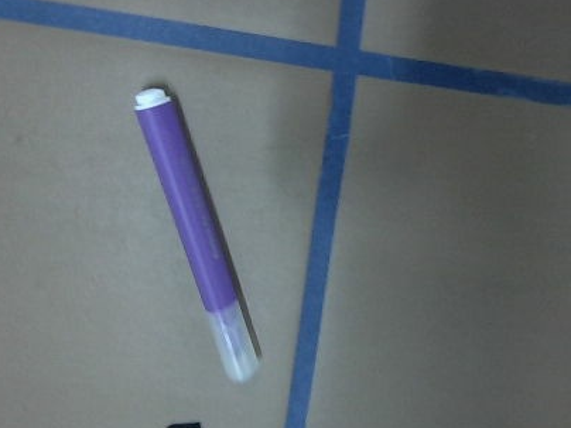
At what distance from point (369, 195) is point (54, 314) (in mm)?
155

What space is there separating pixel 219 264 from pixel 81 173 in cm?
7.1

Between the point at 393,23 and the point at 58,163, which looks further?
the point at 58,163

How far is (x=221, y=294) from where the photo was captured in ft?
0.97

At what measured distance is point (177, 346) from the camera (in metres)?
0.32

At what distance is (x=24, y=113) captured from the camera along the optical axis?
28.6 cm

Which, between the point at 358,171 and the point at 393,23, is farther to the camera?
the point at 358,171

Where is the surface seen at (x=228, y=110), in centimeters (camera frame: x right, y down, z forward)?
(-2.4, -4.4, 27.9)

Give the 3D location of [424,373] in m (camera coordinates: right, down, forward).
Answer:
(0.067, 0.077, 0.311)

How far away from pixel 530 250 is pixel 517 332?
1.63 inches

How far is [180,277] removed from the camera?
1.000ft

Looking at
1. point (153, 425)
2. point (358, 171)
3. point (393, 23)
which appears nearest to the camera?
point (393, 23)

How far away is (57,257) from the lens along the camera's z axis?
1.004ft

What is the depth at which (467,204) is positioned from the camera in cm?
28.3

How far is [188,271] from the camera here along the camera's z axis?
303 mm

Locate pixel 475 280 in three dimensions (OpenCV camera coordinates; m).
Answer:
(0.087, 0.030, 0.294)

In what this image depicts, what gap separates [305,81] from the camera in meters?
0.27

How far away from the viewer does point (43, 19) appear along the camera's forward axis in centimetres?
27.3

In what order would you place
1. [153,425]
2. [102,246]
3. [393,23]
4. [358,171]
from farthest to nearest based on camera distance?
[153,425], [102,246], [358,171], [393,23]

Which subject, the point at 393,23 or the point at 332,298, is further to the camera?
the point at 332,298

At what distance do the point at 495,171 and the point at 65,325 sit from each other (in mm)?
208

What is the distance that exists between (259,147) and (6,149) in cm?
10.8

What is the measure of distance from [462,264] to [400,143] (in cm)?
6.4
